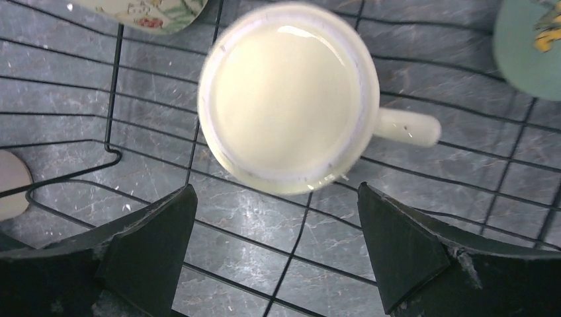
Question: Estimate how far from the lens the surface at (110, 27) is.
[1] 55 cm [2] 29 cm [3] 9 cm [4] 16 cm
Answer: 2

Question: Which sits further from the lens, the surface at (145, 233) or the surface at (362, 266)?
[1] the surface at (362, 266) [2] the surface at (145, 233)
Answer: 1

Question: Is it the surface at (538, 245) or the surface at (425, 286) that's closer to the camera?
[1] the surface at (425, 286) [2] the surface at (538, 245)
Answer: 1

